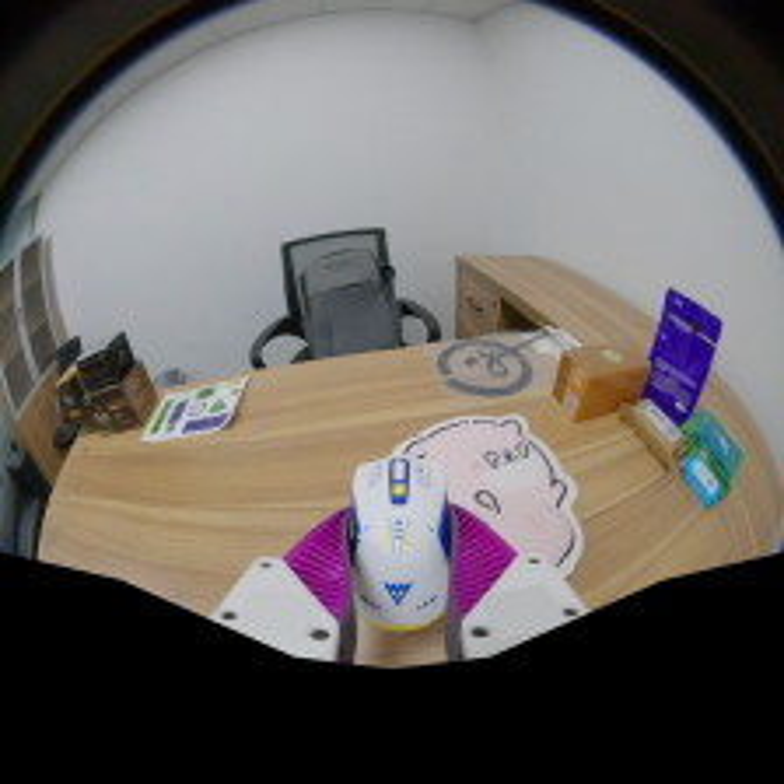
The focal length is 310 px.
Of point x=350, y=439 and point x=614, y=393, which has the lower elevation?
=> point x=350, y=439
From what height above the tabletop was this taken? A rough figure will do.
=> 27 centimeters
